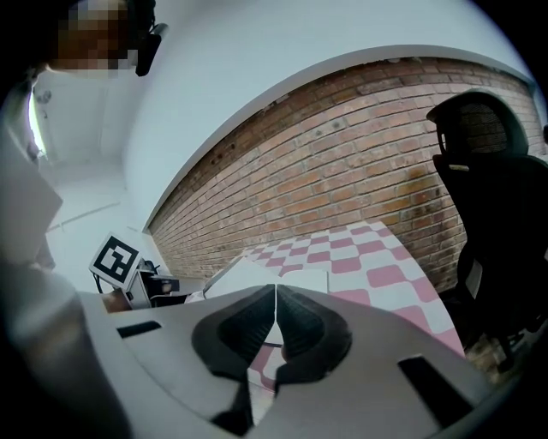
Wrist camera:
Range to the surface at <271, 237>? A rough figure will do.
The surface at <271, 237> sits about 76 centimetres away.
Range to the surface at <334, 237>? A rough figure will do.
The surface at <334, 237> sits about 52 centimetres away.
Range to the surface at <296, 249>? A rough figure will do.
The surface at <296, 249> sits about 57 centimetres away.
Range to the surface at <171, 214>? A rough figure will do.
The surface at <171, 214> sits about 122 centimetres away.
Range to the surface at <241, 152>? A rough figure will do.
The surface at <241, 152> sits about 67 centimetres away.
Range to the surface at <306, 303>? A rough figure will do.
The surface at <306, 303> sits about 7 centimetres away.
